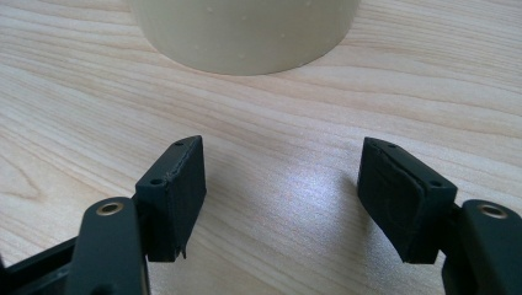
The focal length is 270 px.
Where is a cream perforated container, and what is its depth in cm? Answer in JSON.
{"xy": [233, 37], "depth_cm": 11.6}
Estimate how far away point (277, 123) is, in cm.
12.2
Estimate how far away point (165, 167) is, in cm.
7.1
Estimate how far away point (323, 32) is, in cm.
12.8
